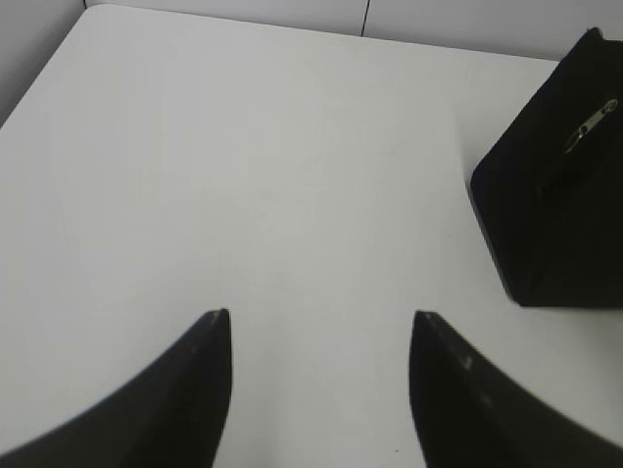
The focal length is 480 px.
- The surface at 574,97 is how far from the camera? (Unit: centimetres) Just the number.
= 33.8
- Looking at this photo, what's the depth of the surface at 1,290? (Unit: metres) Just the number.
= 0.333
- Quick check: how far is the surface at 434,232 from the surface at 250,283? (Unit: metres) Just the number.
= 0.169
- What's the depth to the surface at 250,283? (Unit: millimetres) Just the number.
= 364
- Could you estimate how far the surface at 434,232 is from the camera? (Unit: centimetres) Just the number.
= 42.2
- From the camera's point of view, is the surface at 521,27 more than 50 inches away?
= Nope.
